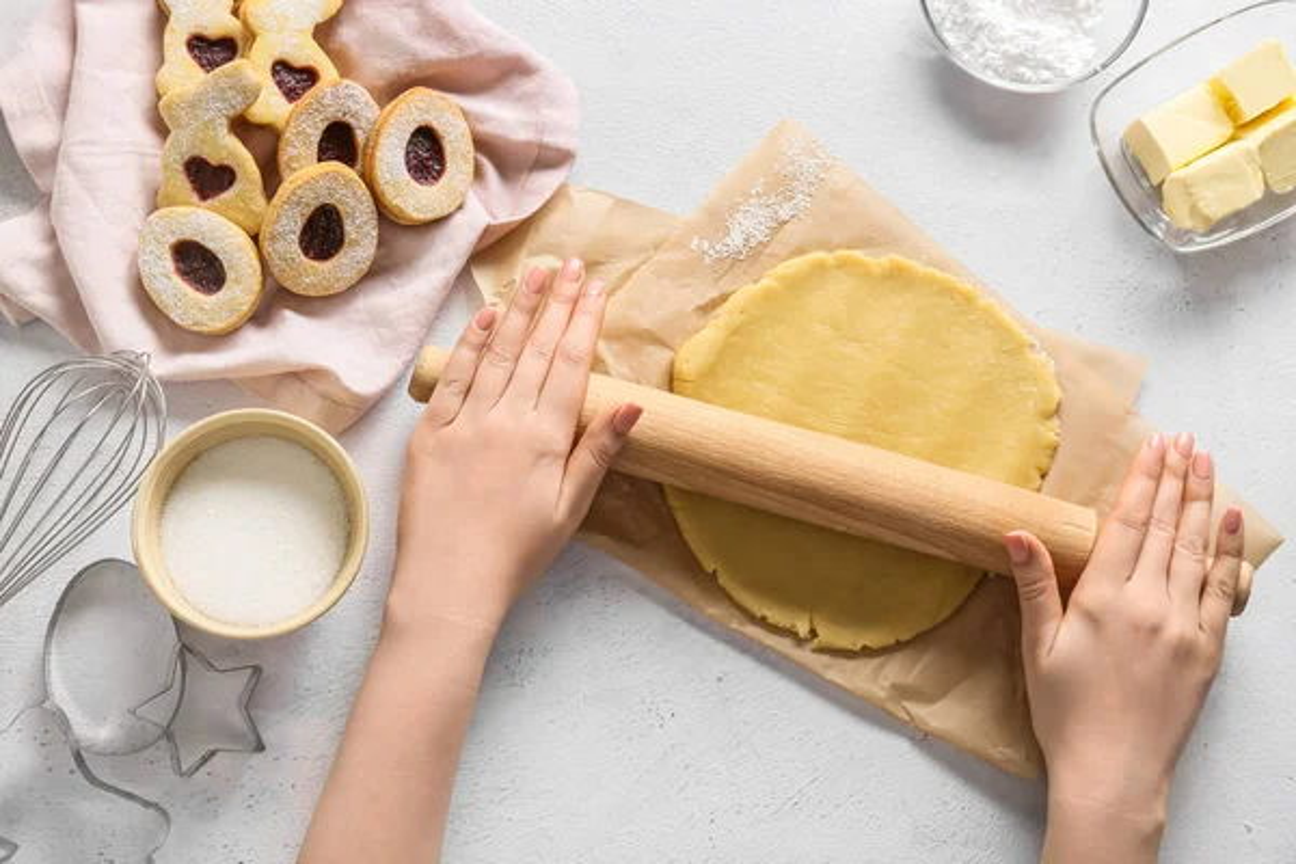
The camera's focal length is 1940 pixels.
The span of the wooden rolling pin seen at <832, 478> from edge to edge is 1.6in.
Edge to edge, the raw cookie dough seen at <869, 396> spans 7.4in.
Measured across, the round cookie with jam seen at <420, 158> comes to 2.1in.
In reality, the wooden bowl of sugar seen at <251, 523> is 4.3in wide.
Based on the photo, the length of the wooden rolling pin seen at <832, 478> is estimated at 15.8in.
